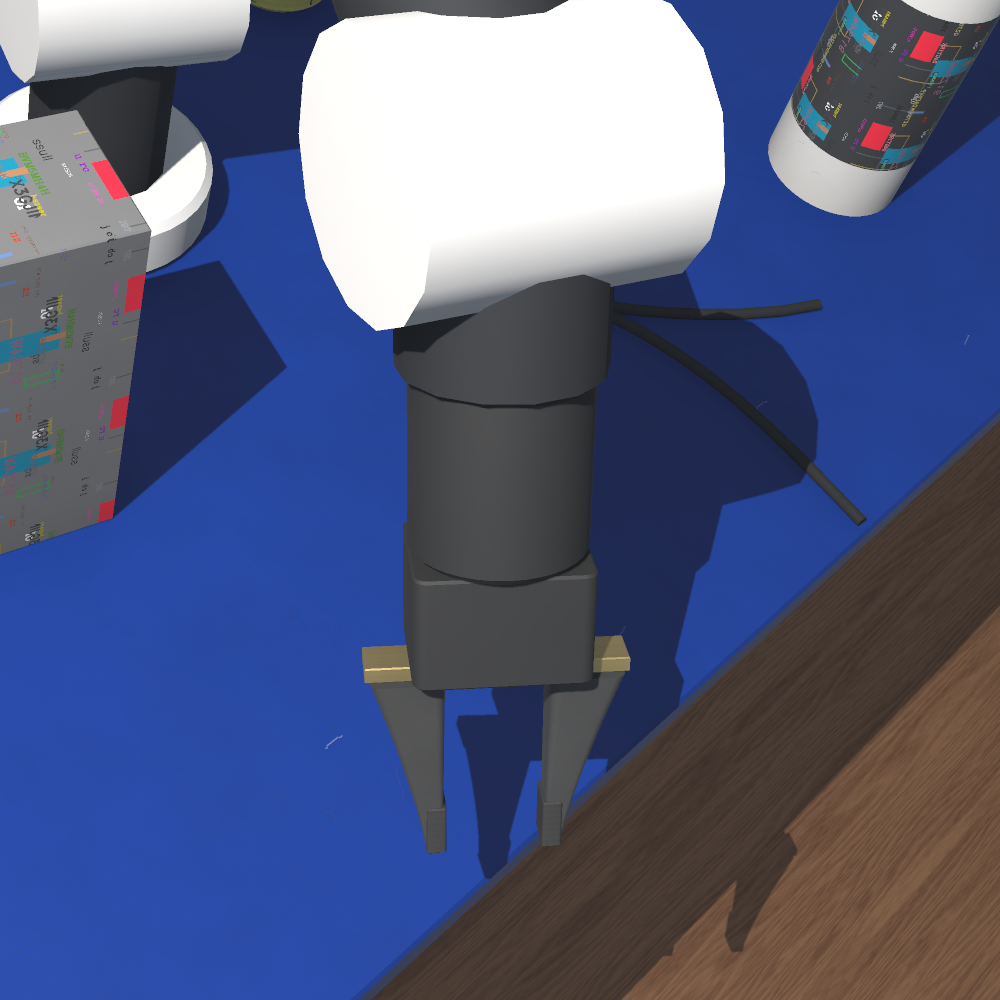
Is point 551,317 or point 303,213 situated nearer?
point 551,317

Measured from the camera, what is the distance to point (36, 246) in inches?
26.34

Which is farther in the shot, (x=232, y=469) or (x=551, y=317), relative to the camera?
(x=232, y=469)

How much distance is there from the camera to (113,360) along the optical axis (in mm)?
744

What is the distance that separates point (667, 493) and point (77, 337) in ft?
1.15

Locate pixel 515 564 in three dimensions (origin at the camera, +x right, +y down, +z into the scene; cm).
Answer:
(0.5, 2.1, 58.5)

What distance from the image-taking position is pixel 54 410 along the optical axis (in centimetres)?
75.0

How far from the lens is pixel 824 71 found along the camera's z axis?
1.06 m

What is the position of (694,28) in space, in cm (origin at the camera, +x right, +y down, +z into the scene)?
(13.2, -31.9, 119.0)

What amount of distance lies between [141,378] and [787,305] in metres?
0.39

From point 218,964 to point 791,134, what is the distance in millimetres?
635

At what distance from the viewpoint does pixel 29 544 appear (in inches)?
32.38

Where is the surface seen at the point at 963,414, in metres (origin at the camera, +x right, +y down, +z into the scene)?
(0.273, -0.050, 1.035)

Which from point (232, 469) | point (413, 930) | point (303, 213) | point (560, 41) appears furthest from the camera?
point (303, 213)

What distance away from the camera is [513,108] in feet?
1.67

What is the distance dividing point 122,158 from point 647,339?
30.7 centimetres

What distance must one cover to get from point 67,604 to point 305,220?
289mm

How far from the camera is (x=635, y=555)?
2.989 feet

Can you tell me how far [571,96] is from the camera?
516 mm

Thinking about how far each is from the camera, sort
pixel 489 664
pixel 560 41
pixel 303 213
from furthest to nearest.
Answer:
pixel 303 213, pixel 489 664, pixel 560 41

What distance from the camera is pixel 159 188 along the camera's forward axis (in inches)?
36.62

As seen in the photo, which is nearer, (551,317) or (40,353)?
(551,317)

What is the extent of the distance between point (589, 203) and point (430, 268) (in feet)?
0.17
